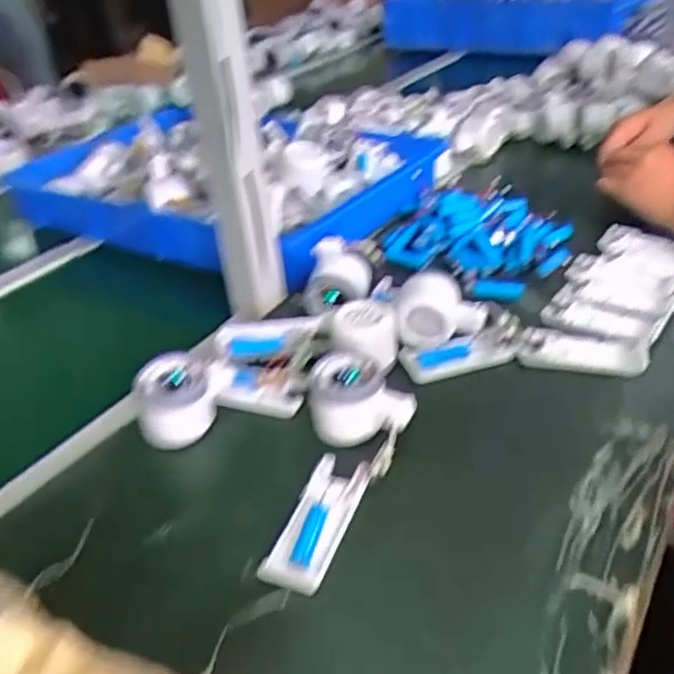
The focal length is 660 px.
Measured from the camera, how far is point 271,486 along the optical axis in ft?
1.842

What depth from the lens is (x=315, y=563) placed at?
1.414ft

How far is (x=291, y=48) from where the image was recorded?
1.689 metres

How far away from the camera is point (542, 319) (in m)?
0.644

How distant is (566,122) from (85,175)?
0.792 m

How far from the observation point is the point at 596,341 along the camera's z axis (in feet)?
1.986

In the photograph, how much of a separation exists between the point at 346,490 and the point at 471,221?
438 mm

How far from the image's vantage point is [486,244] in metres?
0.761

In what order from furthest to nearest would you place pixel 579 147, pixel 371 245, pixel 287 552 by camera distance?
1. pixel 579 147
2. pixel 371 245
3. pixel 287 552

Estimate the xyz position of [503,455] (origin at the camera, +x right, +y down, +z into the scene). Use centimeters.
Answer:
(15.7, 11.1, 62.3)

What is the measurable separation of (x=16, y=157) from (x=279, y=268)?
73.4 centimetres

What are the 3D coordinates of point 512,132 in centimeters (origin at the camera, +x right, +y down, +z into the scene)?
(28.7, -33.5, 108.3)

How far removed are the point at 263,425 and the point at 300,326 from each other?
0.335ft

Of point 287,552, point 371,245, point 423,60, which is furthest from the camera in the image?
point 423,60

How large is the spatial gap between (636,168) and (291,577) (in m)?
0.605

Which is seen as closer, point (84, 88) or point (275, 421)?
point (275, 421)

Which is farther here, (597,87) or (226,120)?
(597,87)

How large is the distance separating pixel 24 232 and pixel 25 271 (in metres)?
0.271

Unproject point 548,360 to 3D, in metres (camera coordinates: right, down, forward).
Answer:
(0.189, 0.021, 0.592)

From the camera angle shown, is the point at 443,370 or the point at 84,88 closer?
the point at 443,370

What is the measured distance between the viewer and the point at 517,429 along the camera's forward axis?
615 millimetres

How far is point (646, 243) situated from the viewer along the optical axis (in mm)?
748

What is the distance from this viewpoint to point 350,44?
187.6 centimetres
